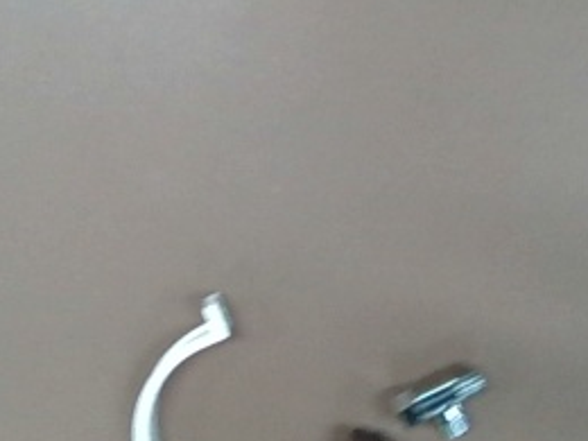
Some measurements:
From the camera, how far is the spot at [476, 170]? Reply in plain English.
The camera is 585 millimetres from the spot at [476, 170].
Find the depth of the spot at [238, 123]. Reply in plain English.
It's about 589 millimetres away.
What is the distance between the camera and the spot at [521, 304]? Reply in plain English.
597 millimetres or so.
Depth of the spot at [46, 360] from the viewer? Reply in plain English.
About 622 millimetres from the camera.
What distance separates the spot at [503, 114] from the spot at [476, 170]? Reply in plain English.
Just about 41 millimetres.
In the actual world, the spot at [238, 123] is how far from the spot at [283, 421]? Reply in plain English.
That's roughly 210 millimetres.
